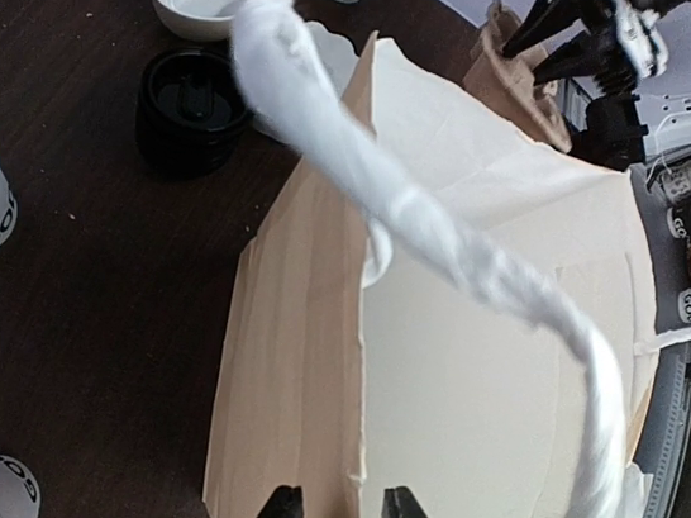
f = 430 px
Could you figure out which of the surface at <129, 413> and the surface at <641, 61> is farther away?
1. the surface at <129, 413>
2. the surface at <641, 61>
1
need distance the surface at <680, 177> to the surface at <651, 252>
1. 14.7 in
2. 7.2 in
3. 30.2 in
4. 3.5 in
2
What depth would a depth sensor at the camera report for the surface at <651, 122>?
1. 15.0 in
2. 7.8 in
1
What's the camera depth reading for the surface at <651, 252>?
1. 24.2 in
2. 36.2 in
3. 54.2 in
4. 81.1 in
1
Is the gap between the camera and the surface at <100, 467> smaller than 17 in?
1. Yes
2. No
1
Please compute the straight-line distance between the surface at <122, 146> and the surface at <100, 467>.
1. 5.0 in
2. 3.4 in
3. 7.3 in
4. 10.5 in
4
